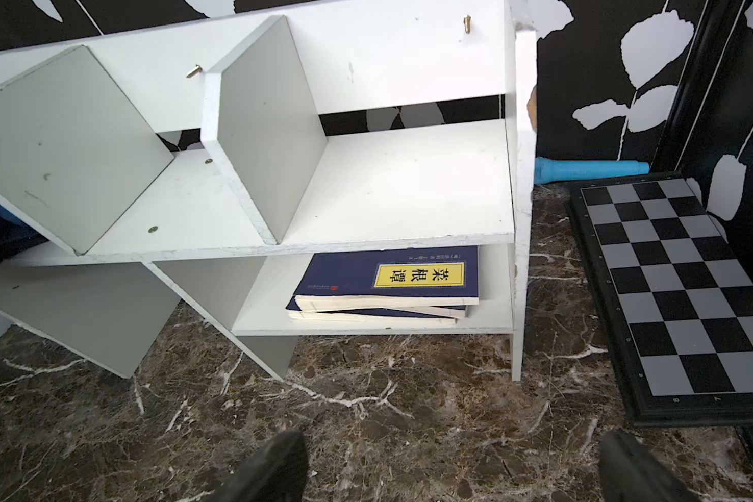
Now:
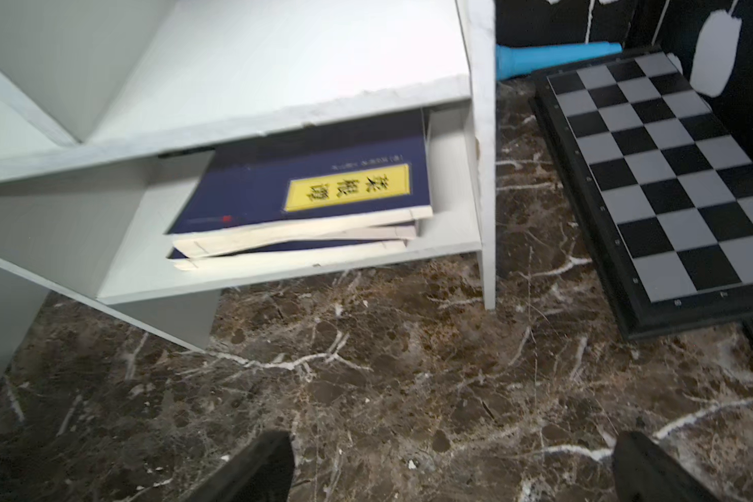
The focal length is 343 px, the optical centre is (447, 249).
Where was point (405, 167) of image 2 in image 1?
[461, 264]
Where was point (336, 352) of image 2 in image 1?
[386, 398]
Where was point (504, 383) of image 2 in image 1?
[522, 448]
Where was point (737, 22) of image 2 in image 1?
[743, 167]
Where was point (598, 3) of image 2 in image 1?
[628, 132]
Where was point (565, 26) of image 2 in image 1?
[600, 145]
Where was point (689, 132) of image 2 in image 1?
[700, 252]
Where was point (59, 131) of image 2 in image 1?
[270, 238]
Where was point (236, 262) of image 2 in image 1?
[332, 318]
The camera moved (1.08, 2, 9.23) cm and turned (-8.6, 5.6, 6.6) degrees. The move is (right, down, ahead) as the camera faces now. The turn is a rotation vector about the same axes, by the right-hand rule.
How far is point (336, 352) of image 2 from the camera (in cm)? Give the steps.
Match in image 1: (386, 398)
Lens distortion: small, but non-square pixels can throw off triangulation
Estimated depth ~ 35.2 cm
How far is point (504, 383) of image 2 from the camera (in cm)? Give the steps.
Match in image 1: (522, 448)
Lens distortion: small, but non-square pixels can throw off triangulation
Estimated depth ~ 31.8 cm
